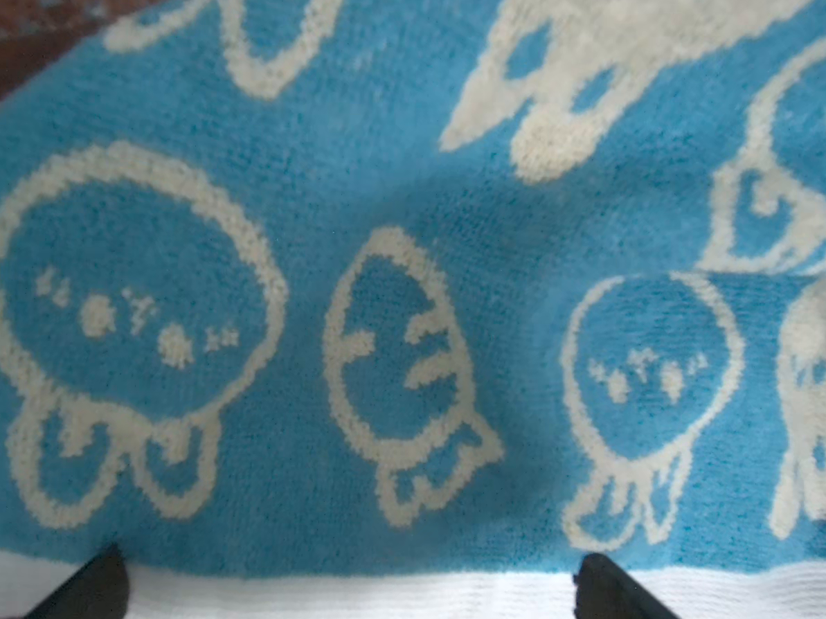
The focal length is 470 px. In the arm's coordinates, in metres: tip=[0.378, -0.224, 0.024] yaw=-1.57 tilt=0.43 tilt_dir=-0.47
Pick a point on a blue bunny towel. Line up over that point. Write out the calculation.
Blue bunny towel: pixel (485, 250)
Where the gripper would land: (336, 562)
Error right in the picture ≈ 0.032 m
Error up in the picture ≈ 0.063 m
Picture right, in the arm's axes = (cos(yaw), sin(yaw)) = (cos(-1.57), sin(-1.57)) = (0.001, -1.000)
Picture up, in the arm's axes = (-sin(yaw), cos(yaw)) = (1.000, 0.001)
Move = error right × picture right + error up × picture up = 0.032 × (0.001, -1.000) + 0.063 × (1.000, 0.001) = (0.063, -0.032) m
New position = tip + move = (0.378, -0.224) + (0.063, -0.032) = (0.441, -0.256) m
Distance to move = √(0.063² + (-0.032)²) = 0.071 m
Lined up before the move (within 0.02 m)? 0.071 ≥ 0.02, so no
